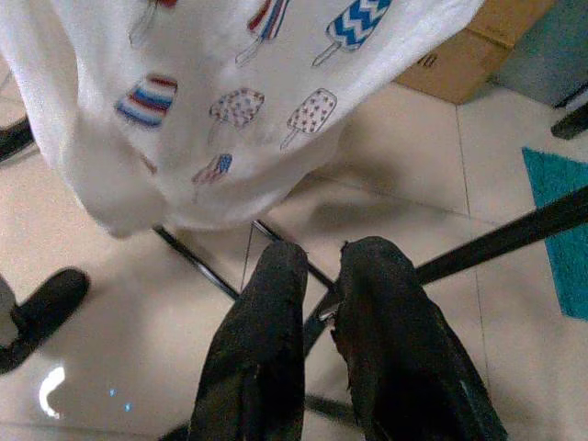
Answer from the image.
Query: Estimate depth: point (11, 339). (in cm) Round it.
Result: Depth: 52 centimeters.
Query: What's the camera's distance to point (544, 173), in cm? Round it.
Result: Maybe 104 centimeters.
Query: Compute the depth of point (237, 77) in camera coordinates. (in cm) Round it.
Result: Estimated at 28 centimeters.
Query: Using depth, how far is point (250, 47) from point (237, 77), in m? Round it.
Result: Estimated: 0.03 meters.
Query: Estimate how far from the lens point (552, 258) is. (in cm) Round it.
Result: I'd estimate 92 centimeters.
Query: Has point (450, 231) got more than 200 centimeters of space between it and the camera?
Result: No
